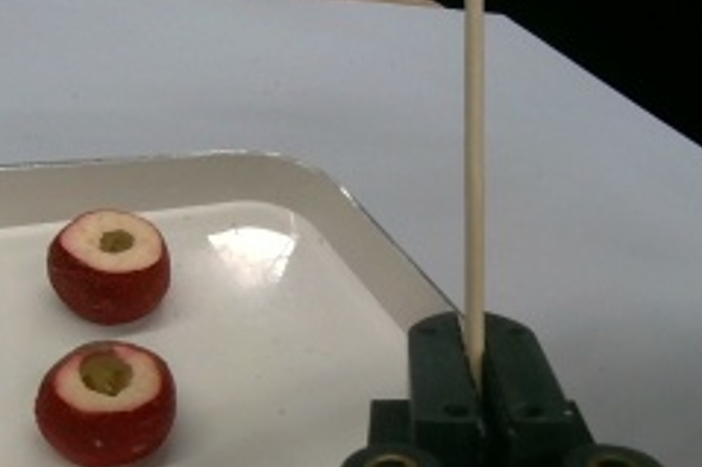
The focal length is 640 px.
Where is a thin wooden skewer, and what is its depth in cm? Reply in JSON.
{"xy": [471, 339], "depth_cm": 9.3}
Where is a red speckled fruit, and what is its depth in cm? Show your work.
Location: (107, 386)
Edge pixels: (105, 342), (105, 465)
Span in pixels = 465 - 342 = 123 px
Real span ≈ 2.8 cm
Depth = focal length × real span / span in pixels = 640 × 2.8 / 123 = 14.6 cm
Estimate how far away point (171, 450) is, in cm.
15.4
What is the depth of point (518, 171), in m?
0.332
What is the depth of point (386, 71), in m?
0.384
